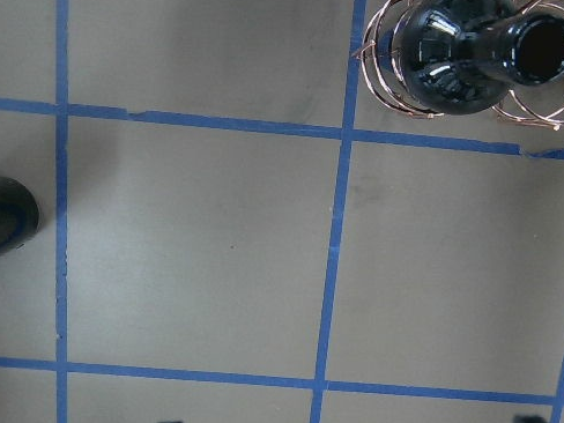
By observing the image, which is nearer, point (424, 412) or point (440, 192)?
point (440, 192)

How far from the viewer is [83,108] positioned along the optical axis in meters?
0.467

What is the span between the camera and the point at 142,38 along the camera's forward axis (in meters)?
0.456

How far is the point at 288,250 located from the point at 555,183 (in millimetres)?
246

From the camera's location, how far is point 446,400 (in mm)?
509

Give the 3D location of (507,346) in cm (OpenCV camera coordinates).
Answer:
(21.5, 12.8, 49.9)

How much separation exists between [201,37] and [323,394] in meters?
0.342

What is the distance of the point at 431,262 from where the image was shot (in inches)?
19.10

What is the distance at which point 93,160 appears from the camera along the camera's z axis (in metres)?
0.475

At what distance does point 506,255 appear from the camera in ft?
1.584

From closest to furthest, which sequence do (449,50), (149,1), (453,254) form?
(449,50)
(149,1)
(453,254)

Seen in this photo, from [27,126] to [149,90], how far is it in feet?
0.361

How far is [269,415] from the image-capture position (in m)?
0.516

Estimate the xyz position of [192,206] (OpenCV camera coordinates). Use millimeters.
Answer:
(-79, -4, 480)

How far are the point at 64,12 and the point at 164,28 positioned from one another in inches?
3.25

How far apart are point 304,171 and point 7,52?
26.6cm

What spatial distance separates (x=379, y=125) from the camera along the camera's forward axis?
46.4 cm

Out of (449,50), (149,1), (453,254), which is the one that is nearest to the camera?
(449,50)

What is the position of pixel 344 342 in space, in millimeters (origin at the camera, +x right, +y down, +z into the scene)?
(59, 124, 501)

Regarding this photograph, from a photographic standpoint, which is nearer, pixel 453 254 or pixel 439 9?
pixel 439 9

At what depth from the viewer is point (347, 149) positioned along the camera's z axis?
46.9cm

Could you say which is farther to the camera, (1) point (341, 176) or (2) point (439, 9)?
(1) point (341, 176)

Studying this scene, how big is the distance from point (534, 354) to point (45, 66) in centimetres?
51.0
